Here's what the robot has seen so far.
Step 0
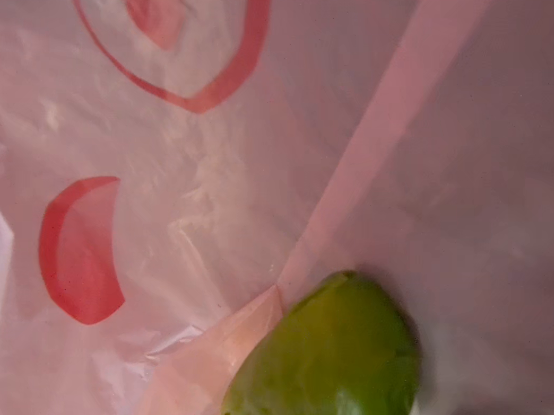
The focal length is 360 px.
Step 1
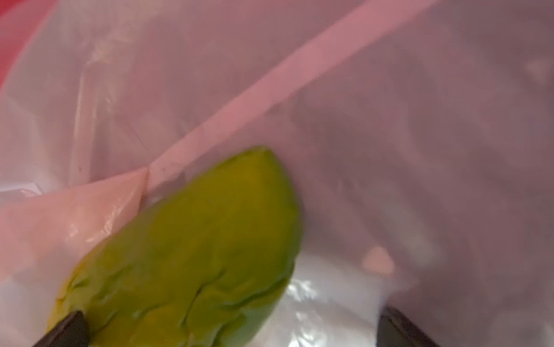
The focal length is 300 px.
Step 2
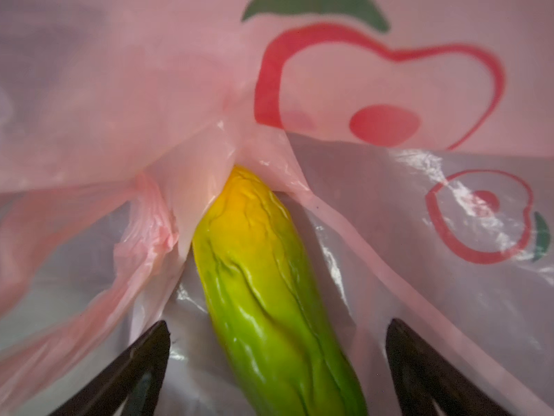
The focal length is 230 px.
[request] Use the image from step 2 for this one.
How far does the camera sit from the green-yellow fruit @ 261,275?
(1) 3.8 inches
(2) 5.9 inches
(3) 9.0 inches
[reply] (1)
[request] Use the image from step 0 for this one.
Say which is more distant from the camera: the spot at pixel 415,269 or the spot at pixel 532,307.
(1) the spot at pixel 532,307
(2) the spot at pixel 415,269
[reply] (2)
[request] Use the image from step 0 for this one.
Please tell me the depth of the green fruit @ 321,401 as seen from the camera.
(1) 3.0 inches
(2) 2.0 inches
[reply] (1)
